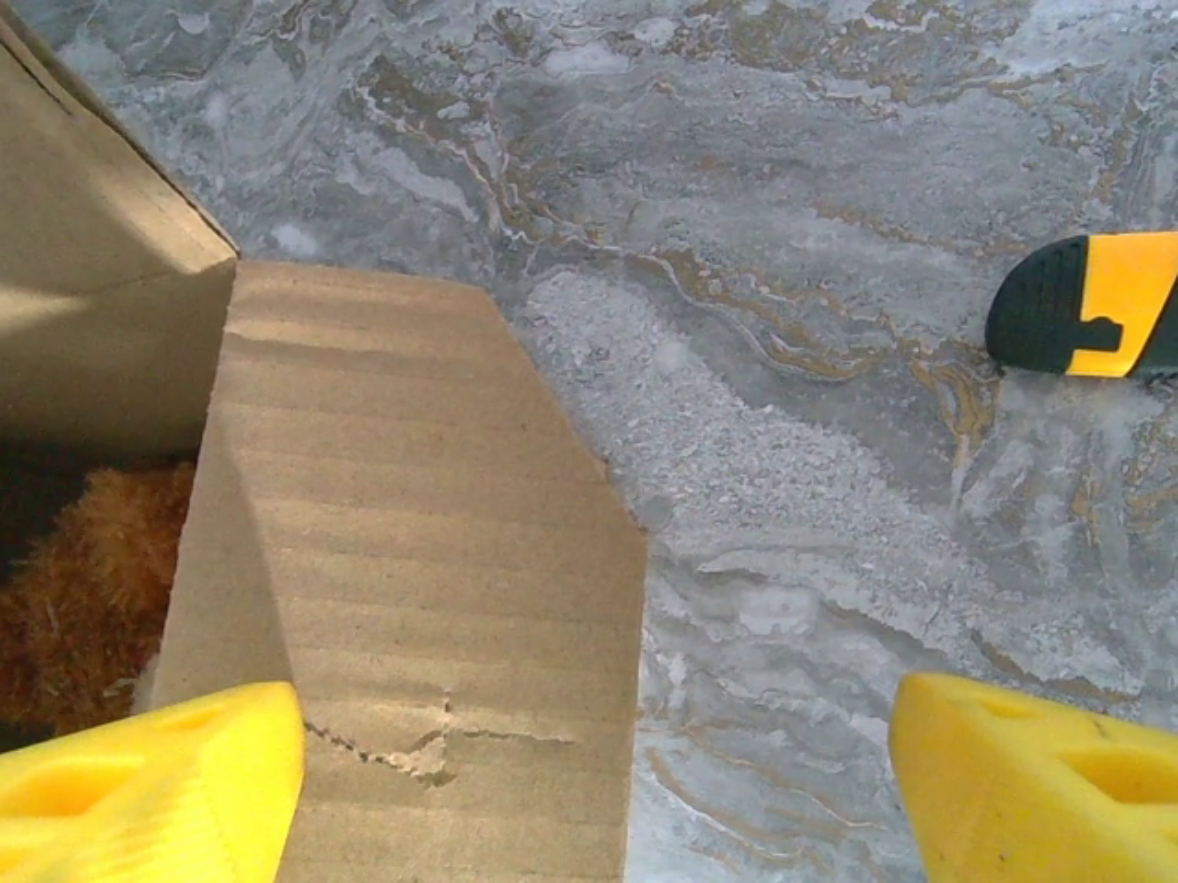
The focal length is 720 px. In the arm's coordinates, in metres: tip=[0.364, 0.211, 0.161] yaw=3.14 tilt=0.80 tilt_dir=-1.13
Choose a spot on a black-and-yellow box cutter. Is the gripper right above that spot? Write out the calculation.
Black-and-yellow box cutter: at (1086, 308)
Going straight down, the gripper lands at: (787, 665)
Offset right in the image ≈ 0.090 m
Offset up in the image ≈ 0.091 m
Image right, in the arm's axes = (cos(yaw), sin(yaw)) = (cos(3.14), sin(3.14)) = (-1.000, 0.002)
Image up, in the arm's axes = (-sin(yaw), cos(yaw)) = (-0.002, -1.000)
Move = offset right × image right + offset up × image up = 0.090 × (-1.000, 0.002) + 0.091 × (-0.002, -1.000) = (-0.090, -0.091) m
New position = tip + move = (0.364, 0.211) + (-0.090, -0.091) = (0.274, 0.120) m
Length of the move = √((-0.090)² + (-0.091)²) = 0.128 m
Lined up (within 0.02 m)? 0.128 ≥ 0.02, so no
